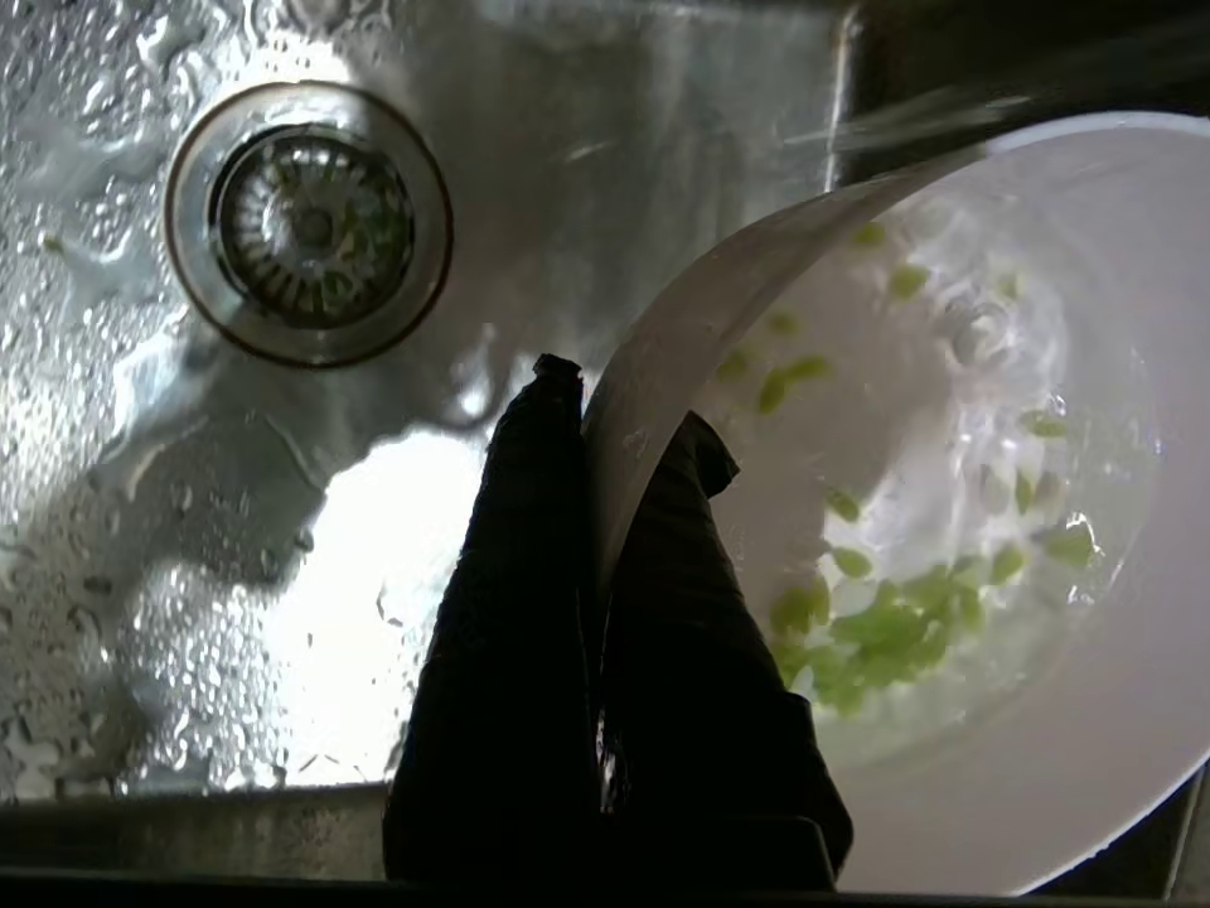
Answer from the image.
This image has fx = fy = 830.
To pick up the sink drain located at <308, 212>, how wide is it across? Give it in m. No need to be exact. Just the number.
0.12

